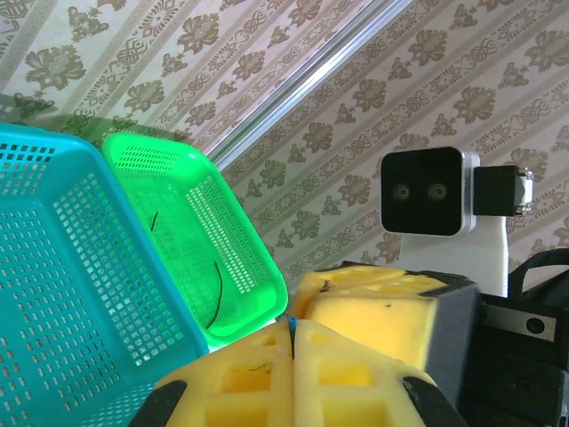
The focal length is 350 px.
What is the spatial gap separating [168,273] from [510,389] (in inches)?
15.62

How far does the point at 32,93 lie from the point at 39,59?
54 mm

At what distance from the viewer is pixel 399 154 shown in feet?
0.56

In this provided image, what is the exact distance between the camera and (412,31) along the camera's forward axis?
0.66 meters

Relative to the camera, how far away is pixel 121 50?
0.45 metres

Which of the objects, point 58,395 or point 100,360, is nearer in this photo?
point 58,395

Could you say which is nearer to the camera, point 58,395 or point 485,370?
point 485,370

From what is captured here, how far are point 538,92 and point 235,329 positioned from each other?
0.64m

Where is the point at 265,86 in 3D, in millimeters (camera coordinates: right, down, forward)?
(-46, -265, 719)

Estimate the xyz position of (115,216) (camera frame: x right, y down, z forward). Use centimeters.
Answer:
(-22.7, 0.3, 45.3)

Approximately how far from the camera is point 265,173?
810 mm

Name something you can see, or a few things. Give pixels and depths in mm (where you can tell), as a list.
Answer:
- black cable (220,286)
- green basket (253,268): 686 mm

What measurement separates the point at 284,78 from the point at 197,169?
0.870ft

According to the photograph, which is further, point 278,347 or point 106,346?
point 106,346

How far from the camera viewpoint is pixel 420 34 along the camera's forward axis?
0.66 meters

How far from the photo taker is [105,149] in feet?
1.64

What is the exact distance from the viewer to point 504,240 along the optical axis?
0.16 meters

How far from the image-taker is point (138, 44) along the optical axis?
0.46m
